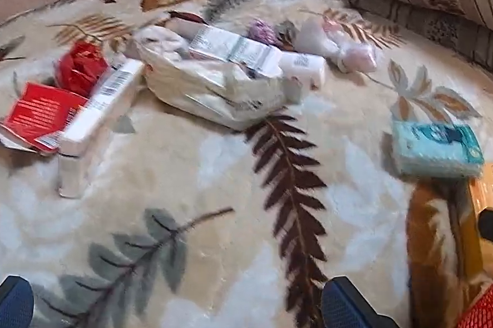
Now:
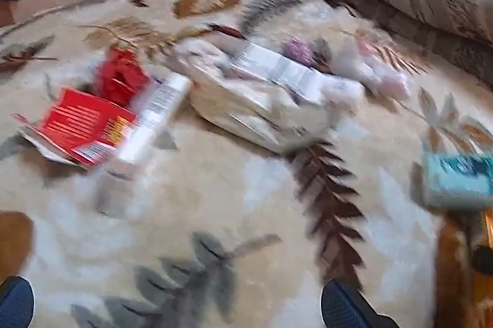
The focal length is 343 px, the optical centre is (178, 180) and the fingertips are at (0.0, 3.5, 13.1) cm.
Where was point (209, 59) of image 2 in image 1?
[168, 44]
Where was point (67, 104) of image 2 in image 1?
[30, 98]
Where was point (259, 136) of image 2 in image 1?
[215, 113]
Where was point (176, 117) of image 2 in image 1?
[134, 101]
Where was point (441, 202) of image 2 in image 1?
[415, 169]
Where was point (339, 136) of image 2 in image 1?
[303, 111]
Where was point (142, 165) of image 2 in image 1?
[99, 149]
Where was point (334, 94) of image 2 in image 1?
[296, 69]
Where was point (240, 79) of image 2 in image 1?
[195, 59]
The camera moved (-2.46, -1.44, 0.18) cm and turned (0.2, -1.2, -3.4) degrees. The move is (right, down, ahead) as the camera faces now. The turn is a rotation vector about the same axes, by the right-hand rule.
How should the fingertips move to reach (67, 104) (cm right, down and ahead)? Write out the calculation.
In image 1: (30, 98)
Lens distortion: too large to triangulate
Depth by eye: about 28.2 cm
Right of the camera: about -9.7 cm
Down from the camera: about -6.6 cm
From the fingertips = (right, down, depth) - fingertips = (-9.7, -6.6, 28.2) - (0.0, 3.5, 13.1) = (-9.7, -10.1, 15.1) cm
Between the fingers? no
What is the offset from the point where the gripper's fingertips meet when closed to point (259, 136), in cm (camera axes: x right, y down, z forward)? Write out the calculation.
In image 1: (215, 113)
Lens distortion: small
Without the rotation = (215, 113) rotated by (-0.2, 1.2, 3.4) degrees = (226, 117)
Disparity in x = 226 - 259 = -33 px
Pixels from centre = 226 - 178 = 48 px
Depth = (focal length * move right - pixels from centre * move ahead) / disparity = (343 * (-2.46) - 48 * 0.18) / (-33) = (-843.78 - 8.64) / (-33) = -852.42 / (-33) = 25.8 cm
Right of the camera: about 6.3 cm
Down from the camera: about -3.4 cm
From the fingertips = (right, down, depth) - fingertips = (6.3, -3.4, 25.8) - (0.0, 3.5, 13.1) = (6.3, -6.9, 12.7) cm
Between the fingers? no
